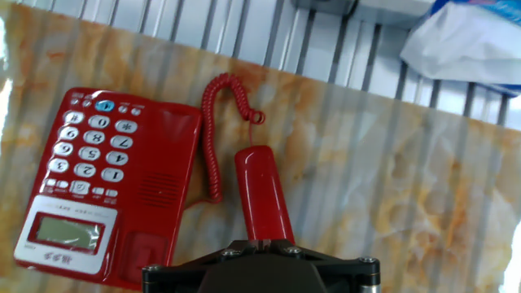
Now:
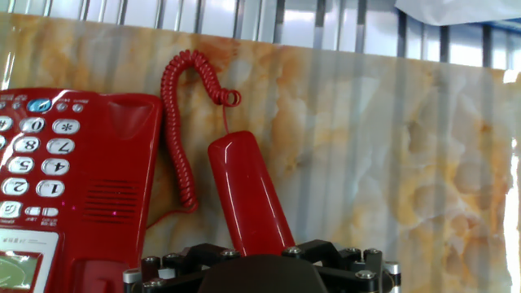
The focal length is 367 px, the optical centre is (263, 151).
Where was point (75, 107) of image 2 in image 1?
[133, 111]
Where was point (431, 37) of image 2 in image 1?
[425, 85]
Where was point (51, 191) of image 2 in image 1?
[113, 177]
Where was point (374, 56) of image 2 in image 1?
[376, 96]
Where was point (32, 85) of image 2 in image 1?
[96, 84]
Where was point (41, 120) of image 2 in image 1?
[106, 119]
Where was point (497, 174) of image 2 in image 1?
[459, 203]
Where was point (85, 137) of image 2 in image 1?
[141, 137]
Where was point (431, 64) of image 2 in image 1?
[422, 108]
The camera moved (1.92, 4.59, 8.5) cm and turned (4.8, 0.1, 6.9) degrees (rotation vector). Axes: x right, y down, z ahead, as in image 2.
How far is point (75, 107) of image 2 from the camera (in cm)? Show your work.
Same point in image 1: (133, 111)
Lens distortion: small
With the camera's turn undone = (133, 111) rotated by (-4.8, -0.1, -6.9) degrees = (131, 158)
Shift in x = 131 - 75 = 56 px
Pixels from centre = 131 - 263 = -132 px
Depth = (focal length * move right - pixels from centre * move ahead) / shift = (367 * 1.92 - (-132) * 8.5) / 56 = (704.64 - (-1122)) / 56 = 1826.64 / 56 = 32.6 cm
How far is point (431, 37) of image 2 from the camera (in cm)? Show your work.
Same point in image 1: (425, 85)
Lens distortion: small
With the camera's turn undone = (425, 85) rotated by (-4.8, -0.1, -6.9) degrees = (415, 98)
Shift in y = 98 - 37 = 61 px
Pixels from centre = 98 - 151 = -53 px
Depth = (focal length * move down - pixels from centre * move ahead) / shift = (367 * 4.59 - (-53) * 8.5) / 61 = (1684.53 - (-450.5)) / 61 = 2135.03 / 61 = 35.0 cm
